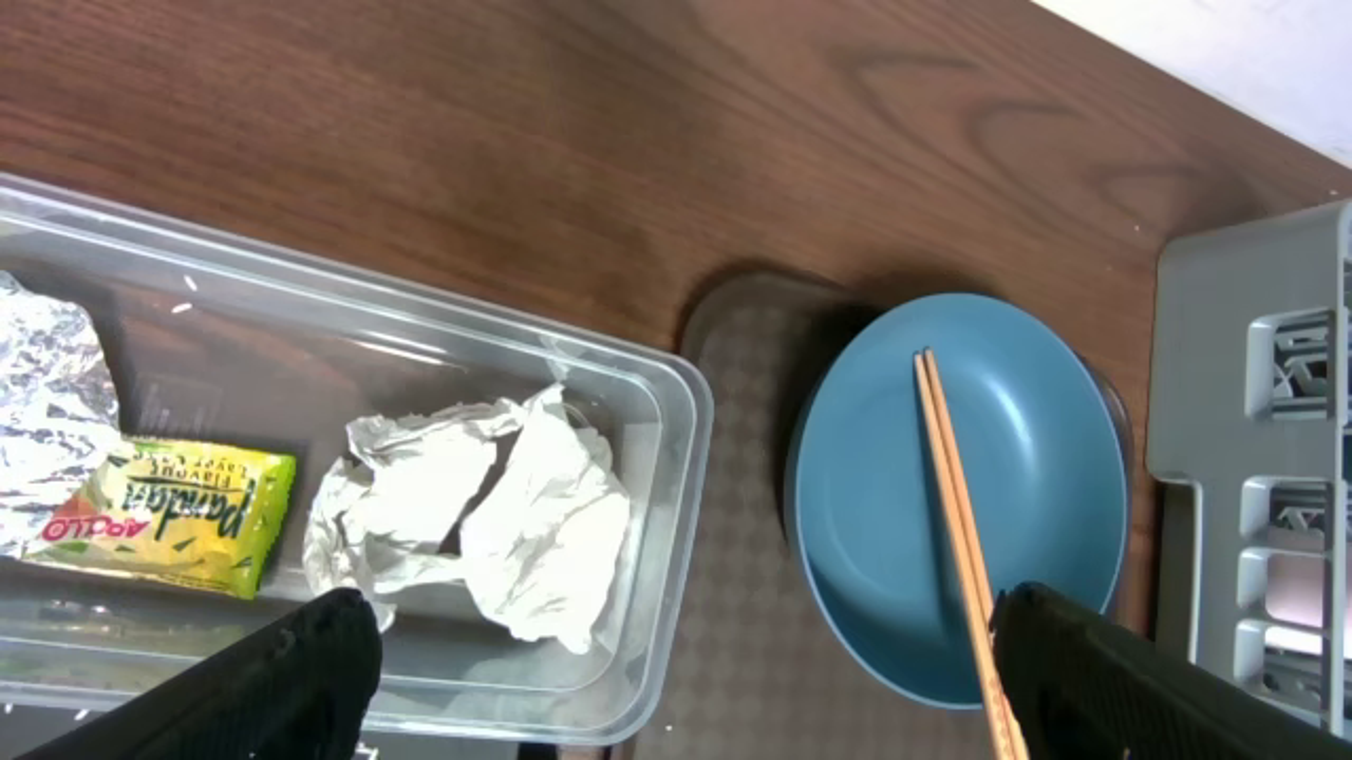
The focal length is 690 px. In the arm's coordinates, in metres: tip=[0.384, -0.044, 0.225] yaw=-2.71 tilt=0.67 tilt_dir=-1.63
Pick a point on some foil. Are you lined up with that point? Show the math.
Foil: pixel (58, 397)
Where the gripper would land, going straight down: (507, 519)
Offset right in the image ≈ -0.161 m
Offset up in the image ≈ 0.044 m
Image right, in the arm's axes = (cos(yaw), sin(yaw)) = (cos(-2.71), sin(-2.71)) = (-0.908, -0.418)
Image up, in the arm's axes = (-sin(yaw), cos(yaw)) = (0.418, -0.908)
Move = offset right × image right + offset up × image up = -0.161 × (-0.908, -0.418) + 0.044 × (0.418, -0.908) = (0.165, 0.027) m
Goal = tip + move = (0.384, -0.044) + (0.165, 0.027) = (0.549, -0.017) m
Length of the move = √(0.165² + 0.027²) = 0.167 m
Lined up (within 0.02 m)? 0.167 ≥ 0.02, so no
